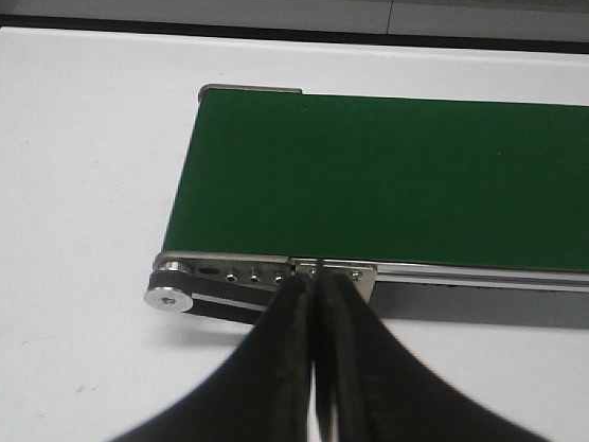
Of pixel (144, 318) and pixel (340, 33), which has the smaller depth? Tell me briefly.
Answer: pixel (144, 318)
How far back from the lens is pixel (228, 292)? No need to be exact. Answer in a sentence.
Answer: The camera is 31 cm from pixel (228, 292).
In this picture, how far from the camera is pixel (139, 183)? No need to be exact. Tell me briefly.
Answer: Estimated at 43 cm.
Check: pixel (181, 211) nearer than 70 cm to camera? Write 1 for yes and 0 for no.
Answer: 1
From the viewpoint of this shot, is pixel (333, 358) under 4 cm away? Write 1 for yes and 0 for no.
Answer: 0
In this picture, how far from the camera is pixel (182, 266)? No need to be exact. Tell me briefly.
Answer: About 31 cm.
